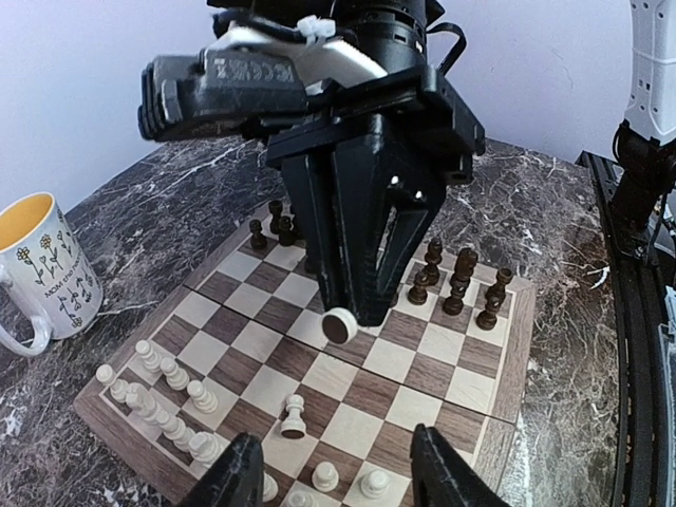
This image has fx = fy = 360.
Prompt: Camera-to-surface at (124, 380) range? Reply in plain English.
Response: Around 224 mm.

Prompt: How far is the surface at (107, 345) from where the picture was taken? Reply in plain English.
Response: Looks like 281 mm.

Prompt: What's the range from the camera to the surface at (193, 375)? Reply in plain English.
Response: About 238 mm from the camera.

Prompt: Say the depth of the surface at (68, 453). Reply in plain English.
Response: The depth is 203 mm.

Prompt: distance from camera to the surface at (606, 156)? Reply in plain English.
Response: 538 mm.

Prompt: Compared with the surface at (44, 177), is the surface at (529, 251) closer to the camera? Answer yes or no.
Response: Yes

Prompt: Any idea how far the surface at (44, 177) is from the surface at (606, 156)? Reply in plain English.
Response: About 969 mm, straight-line.

